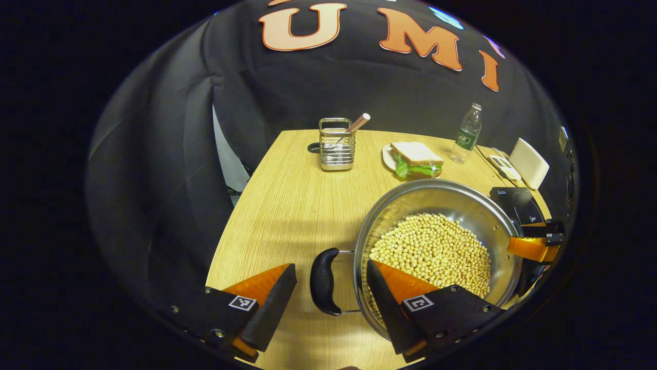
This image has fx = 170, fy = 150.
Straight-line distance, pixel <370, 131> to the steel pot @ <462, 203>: 0.403 m.
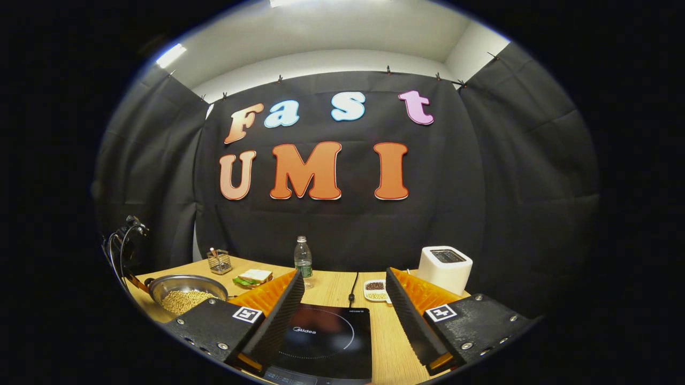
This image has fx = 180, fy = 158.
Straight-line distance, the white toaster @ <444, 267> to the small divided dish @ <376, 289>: 0.241 m.
